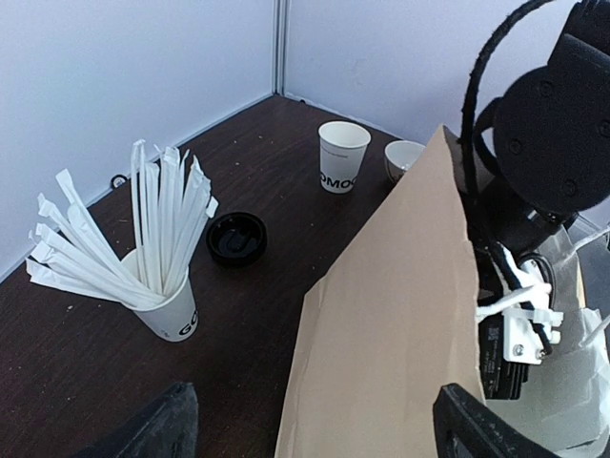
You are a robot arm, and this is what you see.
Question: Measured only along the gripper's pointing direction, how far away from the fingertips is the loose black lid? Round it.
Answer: ~0.37 metres

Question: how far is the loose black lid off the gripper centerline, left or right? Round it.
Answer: left by 0.12 metres

